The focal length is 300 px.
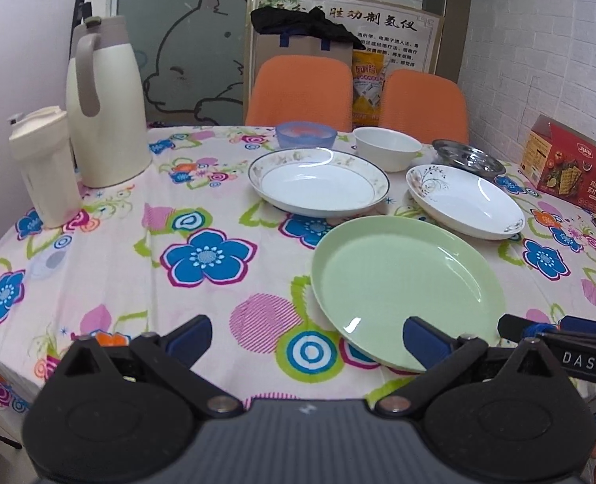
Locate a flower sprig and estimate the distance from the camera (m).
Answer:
[433,178], 0.400 m

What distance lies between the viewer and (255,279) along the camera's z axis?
24.6cm

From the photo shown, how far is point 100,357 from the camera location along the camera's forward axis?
0.230 feet

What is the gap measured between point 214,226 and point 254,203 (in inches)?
2.44

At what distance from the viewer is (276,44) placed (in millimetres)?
1035

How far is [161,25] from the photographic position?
112.9 cm

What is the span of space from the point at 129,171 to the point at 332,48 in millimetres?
1053

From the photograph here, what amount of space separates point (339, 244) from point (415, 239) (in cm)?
8.6

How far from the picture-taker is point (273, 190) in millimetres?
356

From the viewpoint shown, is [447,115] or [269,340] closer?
[269,340]

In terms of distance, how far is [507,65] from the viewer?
76.1 centimetres

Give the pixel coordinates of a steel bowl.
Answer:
[469,164]

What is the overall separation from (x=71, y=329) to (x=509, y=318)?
34.4cm

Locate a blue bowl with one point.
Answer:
(306,134)

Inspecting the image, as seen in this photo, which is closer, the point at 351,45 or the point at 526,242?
the point at 526,242

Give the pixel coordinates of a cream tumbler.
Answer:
[45,166]

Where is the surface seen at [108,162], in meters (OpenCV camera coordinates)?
(-0.274, -0.115, 0.349)

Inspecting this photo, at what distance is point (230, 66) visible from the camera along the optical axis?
1302 mm

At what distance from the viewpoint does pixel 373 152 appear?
40.9 cm

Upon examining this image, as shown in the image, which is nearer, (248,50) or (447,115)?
(447,115)

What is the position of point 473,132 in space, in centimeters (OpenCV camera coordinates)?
(78.7, -50.4, 109.1)

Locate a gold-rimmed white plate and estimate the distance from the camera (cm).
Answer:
(319, 185), 38.1 cm

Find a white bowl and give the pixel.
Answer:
(388,145)
